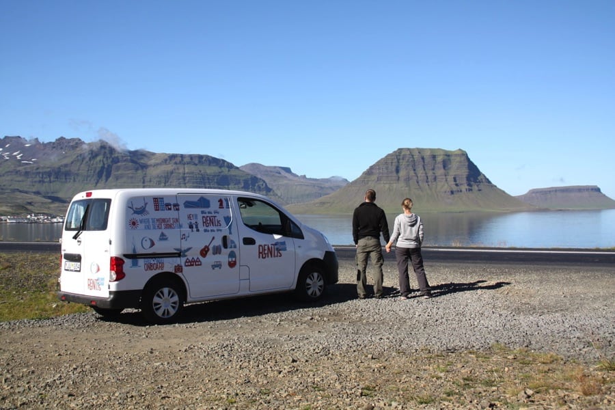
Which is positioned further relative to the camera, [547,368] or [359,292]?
[359,292]

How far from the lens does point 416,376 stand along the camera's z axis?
18.7ft

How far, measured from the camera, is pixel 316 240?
11.1 m

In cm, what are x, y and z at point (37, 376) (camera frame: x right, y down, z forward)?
(-280, 178, 596)

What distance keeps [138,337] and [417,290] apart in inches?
253

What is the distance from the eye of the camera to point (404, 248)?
36.6ft

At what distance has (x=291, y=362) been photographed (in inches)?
254

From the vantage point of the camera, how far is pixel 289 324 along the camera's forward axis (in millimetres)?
8852

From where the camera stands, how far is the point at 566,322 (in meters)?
8.59

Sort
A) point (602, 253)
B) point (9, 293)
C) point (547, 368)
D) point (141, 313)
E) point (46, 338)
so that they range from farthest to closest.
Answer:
point (602, 253) > point (9, 293) > point (141, 313) > point (46, 338) > point (547, 368)

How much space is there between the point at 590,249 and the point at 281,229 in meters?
19.0

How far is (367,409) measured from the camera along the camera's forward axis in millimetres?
4730

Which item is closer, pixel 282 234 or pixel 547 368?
pixel 547 368

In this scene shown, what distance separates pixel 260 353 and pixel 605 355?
4.01m

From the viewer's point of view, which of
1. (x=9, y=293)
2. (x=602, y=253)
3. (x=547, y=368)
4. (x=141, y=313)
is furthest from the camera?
(x=602, y=253)

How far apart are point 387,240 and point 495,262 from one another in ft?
28.8

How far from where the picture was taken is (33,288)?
1366 centimetres

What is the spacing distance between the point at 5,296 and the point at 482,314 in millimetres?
9971

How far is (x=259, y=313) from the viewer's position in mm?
9969

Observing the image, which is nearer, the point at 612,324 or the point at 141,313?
the point at 612,324

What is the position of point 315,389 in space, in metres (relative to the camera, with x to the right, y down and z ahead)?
(0.07, 1.72, 5.37)

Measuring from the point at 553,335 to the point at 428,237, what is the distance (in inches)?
2478

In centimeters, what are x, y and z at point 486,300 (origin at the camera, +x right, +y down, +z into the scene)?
(337, 180, 1084)
